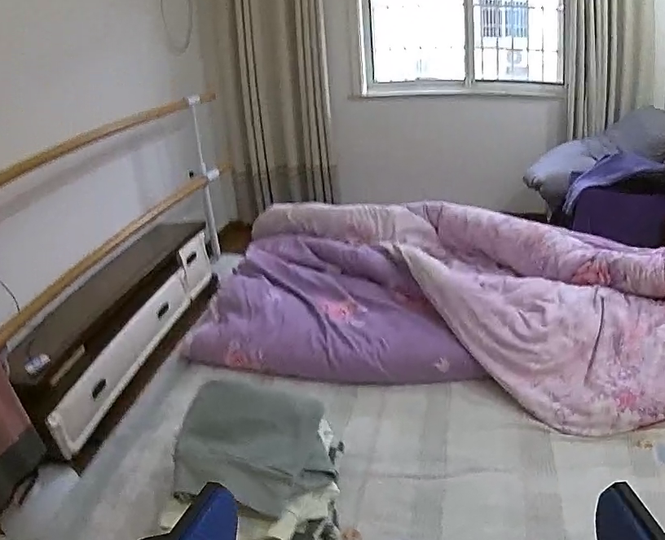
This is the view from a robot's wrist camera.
**Question:** the camera and the spot at pixel (534, 531) less than 2 m apart? Reply YES or NO.
**Answer:** YES

**Question:** hey which is further back, the spot at pixel (174, 221) or the spot at pixel (104, 187)
**Answer:** The spot at pixel (174, 221) is further away.

**Question:** Checking: how far is the spot at pixel (429, 15) from my camera right now, in m?
**Answer:** Approximately 3.13 m.

**Question:** I'd like to know which is nearer the camera: the spot at pixel (332, 15) or the spot at pixel (49, 314).
**Answer:** The closer one is the spot at pixel (49, 314).

**Question:** Range to the spot at pixel (458, 28), in m?
**Answer:** Its depth is about 3.11 m.

**Question:** what's the real distance the spot at pixel (534, 531) to the spot at pixel (49, 314)
Answer in m.
**Answer:** About 2.06 m apart.

